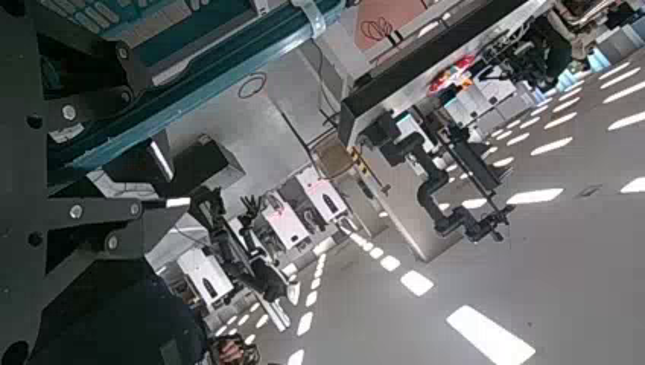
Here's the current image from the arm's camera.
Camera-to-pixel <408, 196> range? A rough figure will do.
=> 5.5 m.
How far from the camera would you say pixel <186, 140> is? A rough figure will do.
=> 2.6 m.
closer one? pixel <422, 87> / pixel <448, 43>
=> Pixel <448, 43>.
